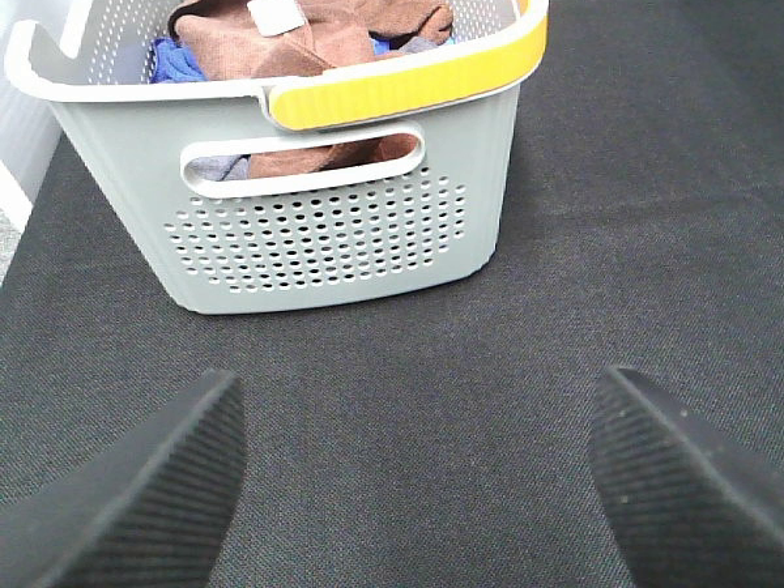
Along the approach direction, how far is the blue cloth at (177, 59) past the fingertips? about 40.7 cm
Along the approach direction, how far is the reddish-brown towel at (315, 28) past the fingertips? about 42.4 cm
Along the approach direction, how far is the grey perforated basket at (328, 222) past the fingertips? about 24.3 cm
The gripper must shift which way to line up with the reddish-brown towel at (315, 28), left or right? left
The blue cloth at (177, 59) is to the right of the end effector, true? no
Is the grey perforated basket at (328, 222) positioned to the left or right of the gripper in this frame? left
